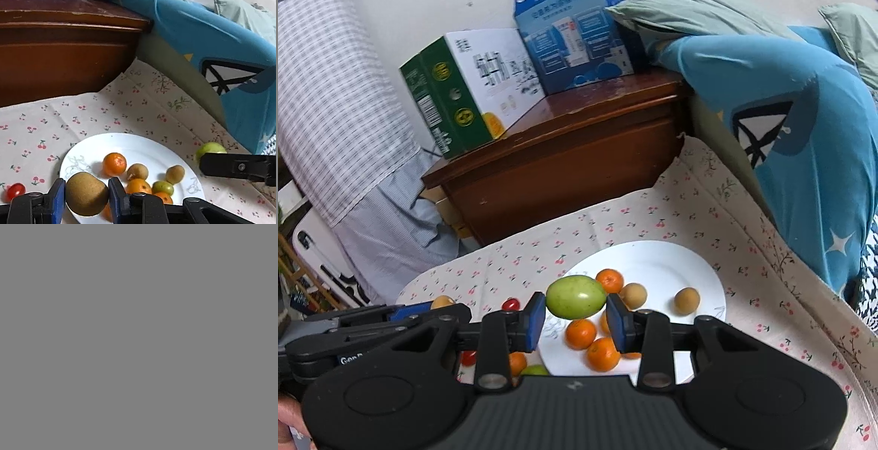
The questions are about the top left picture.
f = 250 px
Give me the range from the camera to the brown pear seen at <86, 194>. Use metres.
0.132 m or so.
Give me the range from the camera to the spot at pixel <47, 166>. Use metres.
0.308 m or so.
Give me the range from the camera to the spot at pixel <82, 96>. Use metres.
0.464 m or so.
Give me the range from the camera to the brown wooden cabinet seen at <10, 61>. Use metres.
0.362 m or so.
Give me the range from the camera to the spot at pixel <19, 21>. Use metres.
0.321 m or so.
